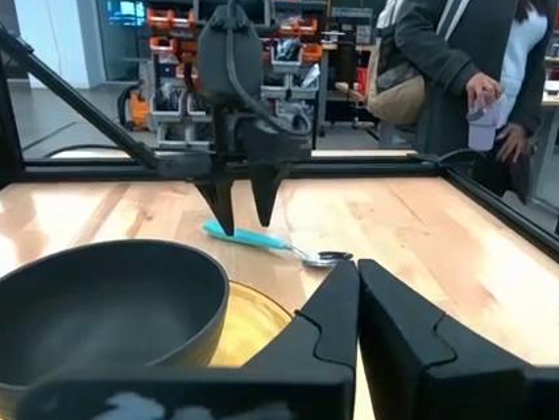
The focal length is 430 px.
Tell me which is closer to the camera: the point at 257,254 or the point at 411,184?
the point at 257,254

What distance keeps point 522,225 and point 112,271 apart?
49.8 centimetres

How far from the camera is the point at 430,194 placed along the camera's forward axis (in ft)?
2.20

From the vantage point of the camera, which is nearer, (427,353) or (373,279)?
(427,353)

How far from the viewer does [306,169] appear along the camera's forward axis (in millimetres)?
736

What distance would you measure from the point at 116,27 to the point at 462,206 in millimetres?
4989

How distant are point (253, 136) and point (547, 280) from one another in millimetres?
352

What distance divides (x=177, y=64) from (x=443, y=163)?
1.90 meters

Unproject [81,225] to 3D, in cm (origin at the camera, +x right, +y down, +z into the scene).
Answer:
(-24.9, 1.9, 55.8)

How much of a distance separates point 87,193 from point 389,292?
2.150ft

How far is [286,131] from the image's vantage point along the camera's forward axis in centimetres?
43.4

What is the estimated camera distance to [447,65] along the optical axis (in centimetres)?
99.4

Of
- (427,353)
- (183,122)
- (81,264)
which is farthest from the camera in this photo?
(183,122)

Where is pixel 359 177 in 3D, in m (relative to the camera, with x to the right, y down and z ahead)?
(0.142, -0.057, 0.742)

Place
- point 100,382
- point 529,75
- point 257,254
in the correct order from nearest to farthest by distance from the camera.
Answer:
point 100,382 → point 257,254 → point 529,75

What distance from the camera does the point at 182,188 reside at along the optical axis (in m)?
0.68

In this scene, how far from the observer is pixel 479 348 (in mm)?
60

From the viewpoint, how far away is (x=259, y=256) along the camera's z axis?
0.48 meters

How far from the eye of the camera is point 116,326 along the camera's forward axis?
326 mm

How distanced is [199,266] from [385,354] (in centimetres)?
26.1

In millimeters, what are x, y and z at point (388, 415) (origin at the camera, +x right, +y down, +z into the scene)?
(19, 36, 74)

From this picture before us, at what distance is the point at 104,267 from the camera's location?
0.34 meters

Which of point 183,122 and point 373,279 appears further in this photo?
point 183,122
